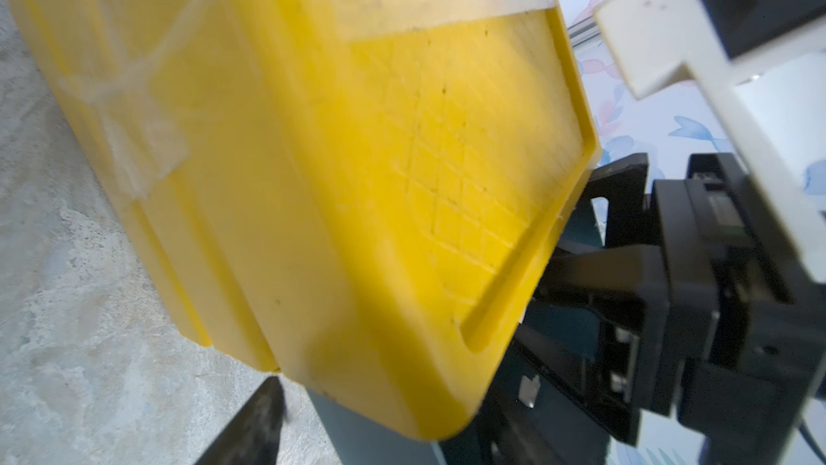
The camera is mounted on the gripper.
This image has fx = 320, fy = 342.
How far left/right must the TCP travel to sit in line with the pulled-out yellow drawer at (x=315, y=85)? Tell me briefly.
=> Probably 0.010 m left.
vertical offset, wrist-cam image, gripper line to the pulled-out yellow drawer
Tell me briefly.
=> 0.081 m up in the wrist view.
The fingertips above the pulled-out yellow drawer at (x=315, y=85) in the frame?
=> No.
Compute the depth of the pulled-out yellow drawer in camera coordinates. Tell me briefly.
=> Depth: 0.048 m.
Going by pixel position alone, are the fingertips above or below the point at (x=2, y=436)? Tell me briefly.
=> In the image, the fingertips are above the point at (x=2, y=436).
